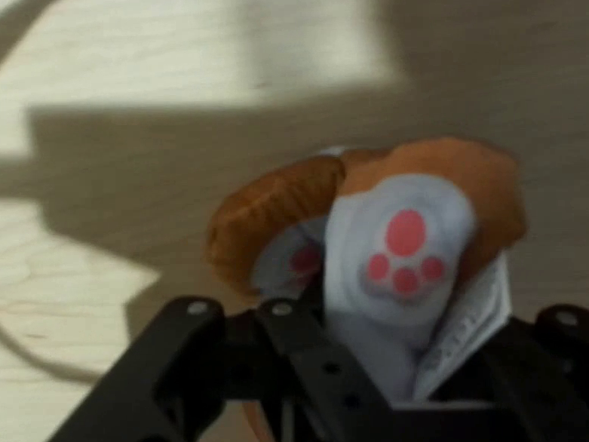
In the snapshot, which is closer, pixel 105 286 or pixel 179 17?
pixel 179 17

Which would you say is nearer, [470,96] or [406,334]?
[406,334]

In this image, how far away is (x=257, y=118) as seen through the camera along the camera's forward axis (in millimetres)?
165

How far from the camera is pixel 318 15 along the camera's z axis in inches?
5.99

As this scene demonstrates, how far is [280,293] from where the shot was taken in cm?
16.0

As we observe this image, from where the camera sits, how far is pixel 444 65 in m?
0.159

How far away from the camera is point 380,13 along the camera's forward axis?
0.152m

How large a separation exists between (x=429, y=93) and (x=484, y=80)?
1.6 cm

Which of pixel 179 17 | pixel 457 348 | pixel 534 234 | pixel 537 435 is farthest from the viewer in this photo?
pixel 534 234

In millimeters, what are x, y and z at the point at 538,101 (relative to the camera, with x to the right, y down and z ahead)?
(71, -35, 164)

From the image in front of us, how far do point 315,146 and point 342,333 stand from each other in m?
0.065

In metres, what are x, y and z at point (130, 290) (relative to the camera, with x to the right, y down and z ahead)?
(-0.059, 0.025, 0.195)

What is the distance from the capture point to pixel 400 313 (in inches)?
4.90

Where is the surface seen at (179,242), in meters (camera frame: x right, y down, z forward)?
(-0.039, 0.007, 0.185)

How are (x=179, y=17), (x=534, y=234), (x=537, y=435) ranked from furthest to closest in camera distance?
(x=534, y=234)
(x=179, y=17)
(x=537, y=435)

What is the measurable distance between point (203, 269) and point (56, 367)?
0.077m

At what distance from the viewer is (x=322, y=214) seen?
15.2cm

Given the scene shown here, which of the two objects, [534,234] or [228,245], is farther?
[534,234]

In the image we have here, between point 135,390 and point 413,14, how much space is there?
119 mm

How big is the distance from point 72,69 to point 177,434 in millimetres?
112

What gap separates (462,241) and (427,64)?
0.196 feet

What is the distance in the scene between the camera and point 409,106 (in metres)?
0.164

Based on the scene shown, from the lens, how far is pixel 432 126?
0.167 m
